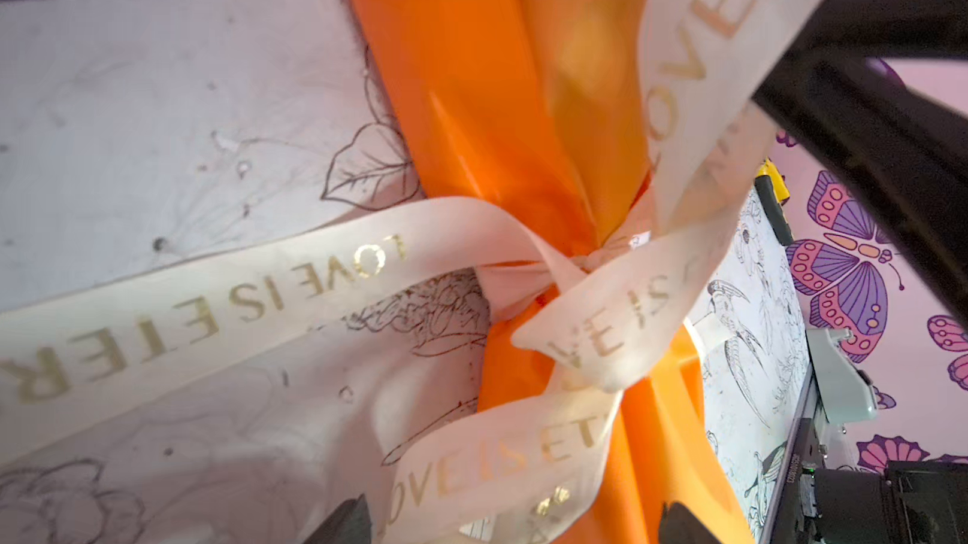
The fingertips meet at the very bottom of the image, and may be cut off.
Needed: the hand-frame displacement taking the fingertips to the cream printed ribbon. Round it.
left: 3 in, up: 2 in and forward: 0 in
